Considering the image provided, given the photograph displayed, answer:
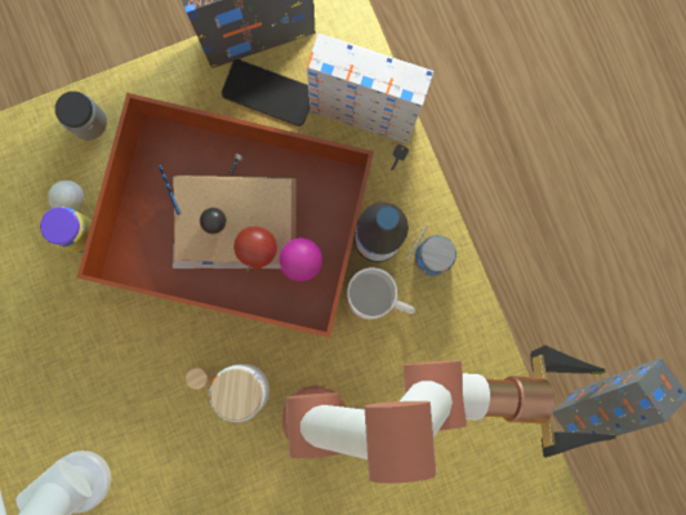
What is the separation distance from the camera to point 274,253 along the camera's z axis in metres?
1.45

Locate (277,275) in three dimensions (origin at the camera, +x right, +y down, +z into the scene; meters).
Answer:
(-0.109, 0.030, 1.573)

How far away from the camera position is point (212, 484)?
1.55 m

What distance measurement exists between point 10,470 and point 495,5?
1.58m

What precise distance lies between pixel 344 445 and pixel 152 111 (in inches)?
25.82

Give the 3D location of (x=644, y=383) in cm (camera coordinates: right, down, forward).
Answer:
(42.8, 18.0, 132.7)

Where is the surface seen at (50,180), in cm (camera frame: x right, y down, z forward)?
(-49.0, -13.0, 158.4)

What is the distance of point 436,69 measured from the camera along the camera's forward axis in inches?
92.22

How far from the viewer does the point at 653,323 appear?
2296mm

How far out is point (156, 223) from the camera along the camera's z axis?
1.58 m

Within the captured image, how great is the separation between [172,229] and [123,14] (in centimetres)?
98.4

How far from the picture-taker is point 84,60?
2332 millimetres

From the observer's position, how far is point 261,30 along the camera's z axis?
1502mm

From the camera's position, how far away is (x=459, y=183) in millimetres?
2319

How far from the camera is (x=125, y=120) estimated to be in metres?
1.49
